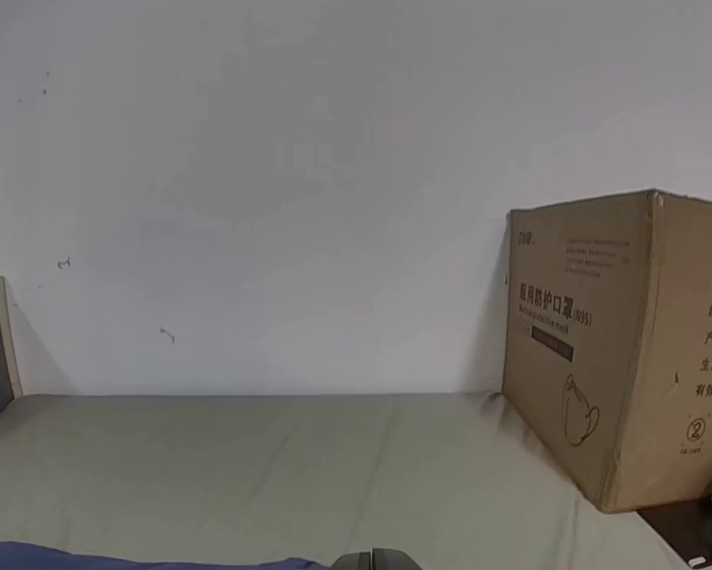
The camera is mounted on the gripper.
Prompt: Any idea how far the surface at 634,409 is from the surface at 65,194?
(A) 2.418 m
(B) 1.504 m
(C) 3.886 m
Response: B

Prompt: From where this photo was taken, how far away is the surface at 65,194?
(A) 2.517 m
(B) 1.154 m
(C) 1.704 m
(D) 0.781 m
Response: B

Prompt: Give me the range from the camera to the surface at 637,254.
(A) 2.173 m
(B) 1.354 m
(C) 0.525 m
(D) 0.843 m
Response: C

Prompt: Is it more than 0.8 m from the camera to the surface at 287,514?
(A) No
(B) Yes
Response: A

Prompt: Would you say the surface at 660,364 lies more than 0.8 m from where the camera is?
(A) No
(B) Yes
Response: A

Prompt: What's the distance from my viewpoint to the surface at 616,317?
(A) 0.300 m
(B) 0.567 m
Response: B

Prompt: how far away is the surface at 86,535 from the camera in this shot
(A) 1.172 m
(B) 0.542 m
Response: B

